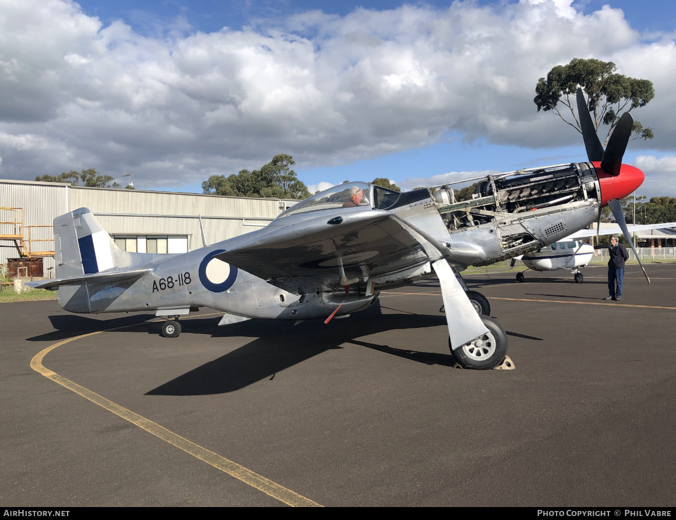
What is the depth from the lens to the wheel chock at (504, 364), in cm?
584.8
